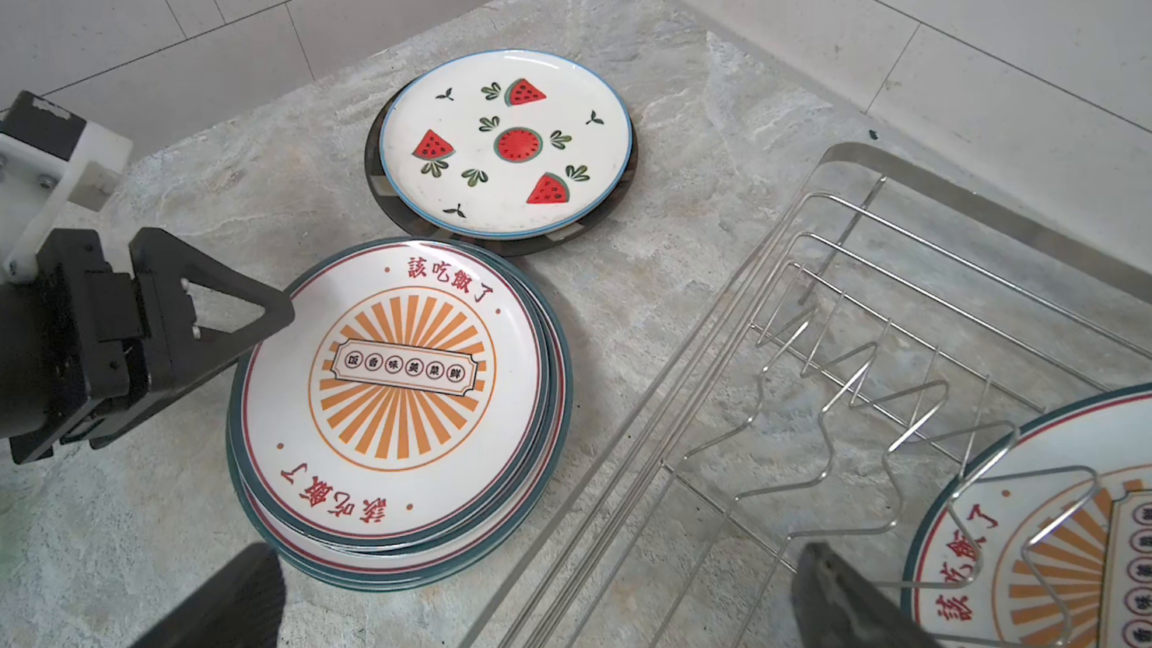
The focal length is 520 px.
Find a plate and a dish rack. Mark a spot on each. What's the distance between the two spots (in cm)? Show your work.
Plate: pixel (506, 134), depth ≈ 44.8 cm
Dish rack: pixel (911, 319), depth ≈ 36.8 cm
Difference in the image plane ≈ 32.1 cm
Depth difference = 44.8 - 36.8 = 8.0 cm
Distance = sqrt(difference in the image plane^2 + depth difference^2) = sqrt(32.1^2 + 8.0^2) = 33.1 cm
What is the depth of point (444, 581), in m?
0.28
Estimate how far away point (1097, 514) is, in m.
0.23
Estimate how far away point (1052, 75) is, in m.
0.39
